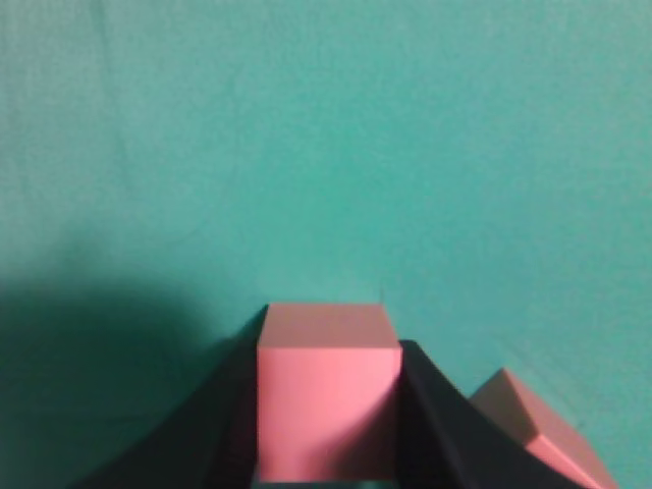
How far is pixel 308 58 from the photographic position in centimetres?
11.8

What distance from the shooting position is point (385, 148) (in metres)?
0.121

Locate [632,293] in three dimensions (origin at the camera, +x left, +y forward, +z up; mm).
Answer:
(-75, 124, -17)

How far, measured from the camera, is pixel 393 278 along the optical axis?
5.03 inches

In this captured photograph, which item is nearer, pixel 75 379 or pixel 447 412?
pixel 447 412

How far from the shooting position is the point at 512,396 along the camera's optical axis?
4.75 inches

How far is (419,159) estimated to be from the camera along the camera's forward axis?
12.1 cm

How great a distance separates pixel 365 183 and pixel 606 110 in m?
0.058

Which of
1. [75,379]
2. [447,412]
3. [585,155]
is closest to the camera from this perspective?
[447,412]

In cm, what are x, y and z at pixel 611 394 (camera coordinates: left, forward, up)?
(-7.3, 13.0, -4.4)

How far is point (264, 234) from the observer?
0.128 meters

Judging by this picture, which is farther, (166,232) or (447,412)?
(166,232)

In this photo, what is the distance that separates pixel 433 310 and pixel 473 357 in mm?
17

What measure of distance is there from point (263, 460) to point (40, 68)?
4.21 inches

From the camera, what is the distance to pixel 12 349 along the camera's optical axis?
143 mm

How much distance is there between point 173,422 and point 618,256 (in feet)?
0.350

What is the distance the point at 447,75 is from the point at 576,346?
0.247ft

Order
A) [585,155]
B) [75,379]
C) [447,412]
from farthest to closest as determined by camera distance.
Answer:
[75,379] → [585,155] → [447,412]

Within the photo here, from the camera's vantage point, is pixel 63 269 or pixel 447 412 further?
pixel 63 269

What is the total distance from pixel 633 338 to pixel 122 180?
0.444 ft

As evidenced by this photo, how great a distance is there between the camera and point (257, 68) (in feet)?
0.392

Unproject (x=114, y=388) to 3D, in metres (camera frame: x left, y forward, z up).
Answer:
(0.060, 0.142, -0.046)

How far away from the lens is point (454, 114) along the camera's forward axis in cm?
11.9
